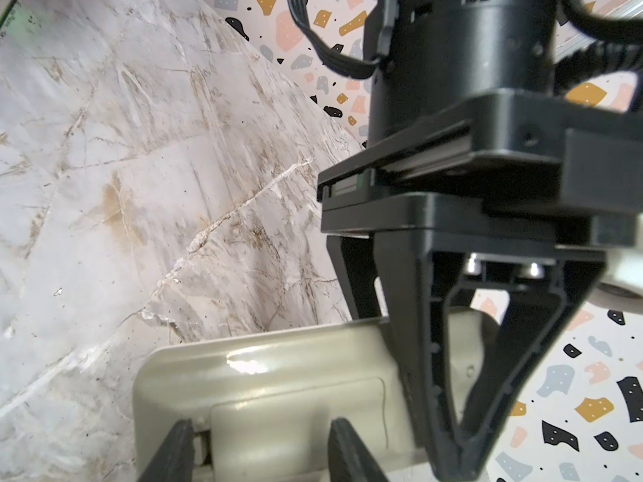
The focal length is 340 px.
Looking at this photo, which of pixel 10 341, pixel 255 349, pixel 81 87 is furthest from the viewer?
pixel 81 87

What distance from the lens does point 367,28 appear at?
0.126 metres

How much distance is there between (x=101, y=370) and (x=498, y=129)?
21.5 centimetres

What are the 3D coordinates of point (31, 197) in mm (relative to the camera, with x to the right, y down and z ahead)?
(-181, -26, 183)

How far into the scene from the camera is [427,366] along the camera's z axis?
0.351 ft

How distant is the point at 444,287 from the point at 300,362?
0.047 m

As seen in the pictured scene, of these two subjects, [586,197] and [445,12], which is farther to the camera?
[445,12]

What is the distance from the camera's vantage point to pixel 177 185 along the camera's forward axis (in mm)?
284

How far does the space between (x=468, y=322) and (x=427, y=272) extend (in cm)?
4.6

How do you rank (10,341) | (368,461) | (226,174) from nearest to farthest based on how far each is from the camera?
1. (368,461)
2. (10,341)
3. (226,174)

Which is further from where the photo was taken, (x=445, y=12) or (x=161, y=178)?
(x=161, y=178)

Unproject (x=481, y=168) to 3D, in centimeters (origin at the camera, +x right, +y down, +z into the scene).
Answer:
(3.7, -1.6, 9.0)

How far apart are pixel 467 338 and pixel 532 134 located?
71 mm

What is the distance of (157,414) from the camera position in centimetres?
9.1

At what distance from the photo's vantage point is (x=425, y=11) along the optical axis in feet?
0.380

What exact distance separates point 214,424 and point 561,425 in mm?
650

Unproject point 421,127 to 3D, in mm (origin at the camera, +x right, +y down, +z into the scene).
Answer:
(25, -28, 96)

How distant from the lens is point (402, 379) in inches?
4.58

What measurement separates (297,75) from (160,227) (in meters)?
0.505

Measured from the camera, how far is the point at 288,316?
333 mm

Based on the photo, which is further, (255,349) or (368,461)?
(255,349)

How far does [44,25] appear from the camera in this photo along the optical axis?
0.237 metres

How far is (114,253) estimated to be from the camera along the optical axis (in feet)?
0.697
